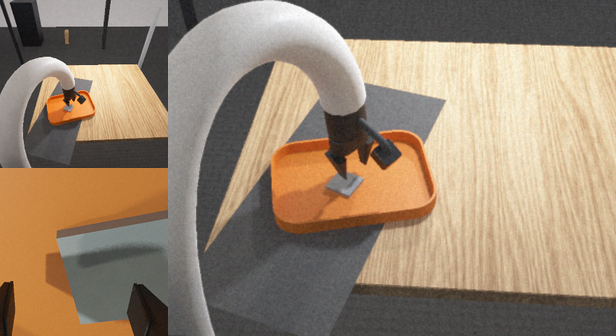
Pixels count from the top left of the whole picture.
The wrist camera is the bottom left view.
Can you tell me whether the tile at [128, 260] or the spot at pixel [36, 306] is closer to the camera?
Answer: the tile at [128, 260]
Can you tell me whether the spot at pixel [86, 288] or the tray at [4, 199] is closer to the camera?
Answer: the tray at [4, 199]
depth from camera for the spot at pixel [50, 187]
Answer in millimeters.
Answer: 100 millimeters
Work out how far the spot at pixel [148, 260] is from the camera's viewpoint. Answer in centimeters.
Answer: 11.4 centimeters
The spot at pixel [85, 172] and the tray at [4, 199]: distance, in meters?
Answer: 0.034 meters
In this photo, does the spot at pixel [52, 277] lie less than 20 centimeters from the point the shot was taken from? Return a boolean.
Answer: true
